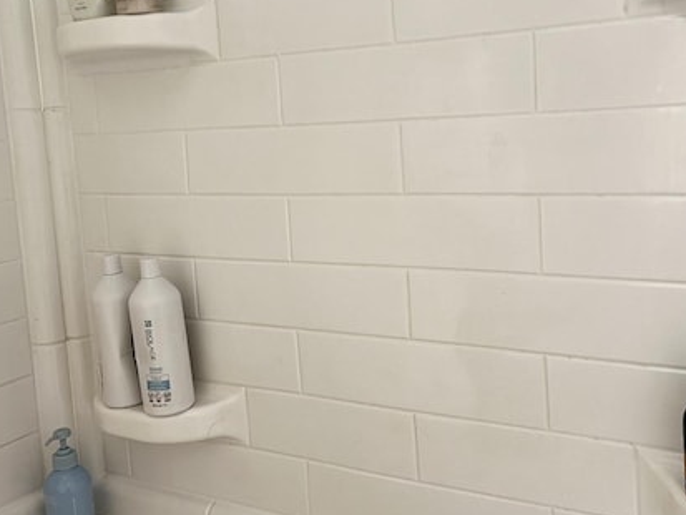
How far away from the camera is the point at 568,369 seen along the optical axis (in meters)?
1.01

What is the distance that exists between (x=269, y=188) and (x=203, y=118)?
0.16 m

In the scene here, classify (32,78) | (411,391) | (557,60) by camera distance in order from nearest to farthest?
(557,60)
(411,391)
(32,78)

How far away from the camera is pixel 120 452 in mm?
1470

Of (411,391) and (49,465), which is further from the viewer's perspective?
(49,465)

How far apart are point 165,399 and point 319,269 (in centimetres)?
30

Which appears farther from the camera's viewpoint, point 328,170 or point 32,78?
point 32,78

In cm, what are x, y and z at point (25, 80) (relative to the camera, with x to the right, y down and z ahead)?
(-51, -29, 136)

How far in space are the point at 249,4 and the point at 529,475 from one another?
2.46ft

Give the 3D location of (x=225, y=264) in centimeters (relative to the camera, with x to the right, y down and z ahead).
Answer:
(-18, 1, 127)

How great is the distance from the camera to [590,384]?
3.28ft

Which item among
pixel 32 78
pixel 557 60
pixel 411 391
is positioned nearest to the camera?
pixel 557 60

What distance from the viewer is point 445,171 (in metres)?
1.05

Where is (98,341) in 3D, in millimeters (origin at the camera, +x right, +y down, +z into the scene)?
(-373, 127, 1306)

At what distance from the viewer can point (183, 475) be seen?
1389 millimetres

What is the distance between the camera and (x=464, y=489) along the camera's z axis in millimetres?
1118

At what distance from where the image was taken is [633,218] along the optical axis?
94cm

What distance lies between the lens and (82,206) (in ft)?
4.67

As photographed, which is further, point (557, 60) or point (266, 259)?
point (266, 259)

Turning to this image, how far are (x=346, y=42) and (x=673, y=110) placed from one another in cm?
44

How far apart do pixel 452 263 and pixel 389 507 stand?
374mm

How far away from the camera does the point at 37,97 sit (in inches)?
54.1

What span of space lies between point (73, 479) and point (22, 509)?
115 millimetres
